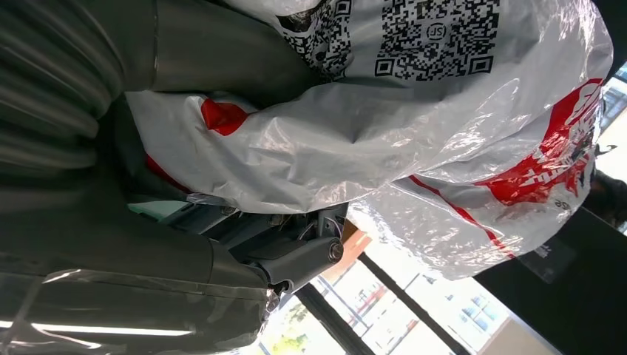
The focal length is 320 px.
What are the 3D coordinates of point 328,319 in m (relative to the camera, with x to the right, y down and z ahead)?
(0.153, 1.327, 3.055)

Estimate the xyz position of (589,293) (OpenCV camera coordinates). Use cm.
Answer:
(28.5, 11.5, 32.5)

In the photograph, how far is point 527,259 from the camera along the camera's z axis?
34.7cm

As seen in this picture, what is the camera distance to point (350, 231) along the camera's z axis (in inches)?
18.77

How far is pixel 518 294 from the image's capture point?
0.339 metres

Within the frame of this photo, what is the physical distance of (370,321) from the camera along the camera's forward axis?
9.894ft

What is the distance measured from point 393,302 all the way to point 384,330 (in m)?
0.270

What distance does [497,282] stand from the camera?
0.347 metres

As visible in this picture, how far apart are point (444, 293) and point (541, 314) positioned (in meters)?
2.969

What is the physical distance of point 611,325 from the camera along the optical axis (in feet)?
1.026

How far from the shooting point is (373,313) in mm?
3036

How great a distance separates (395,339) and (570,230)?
2956 mm

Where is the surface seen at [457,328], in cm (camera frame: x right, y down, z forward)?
(129.9, 132.6, 284.0)

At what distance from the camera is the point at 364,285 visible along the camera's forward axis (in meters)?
3.165

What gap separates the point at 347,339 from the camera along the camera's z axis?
2.952 m
